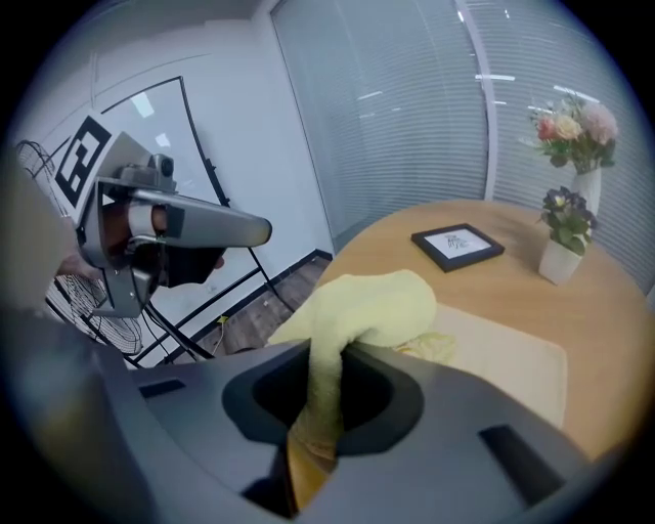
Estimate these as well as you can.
### Checking: how far is the cloth near column 367, row 304 from my camera right now in inches? Number only.
4.0

### What's the camera's distance to the spot at column 343, row 214 in inches? Number only.
44.1

### Distance of the spot at column 465, row 238 from the lens in inches? Number only.
9.4

### Can you tell how far the spot at column 326, row 199 is from the camera in inches? Number only.
45.1

### The spot at column 302, row 225 and the spot at column 246, row 318: which one is nearer to the camera?
spot at column 246, row 318

### Tell me which of the spot at column 332, row 378 and the spot at column 365, row 137 is more distant from the lens.
spot at column 365, row 137

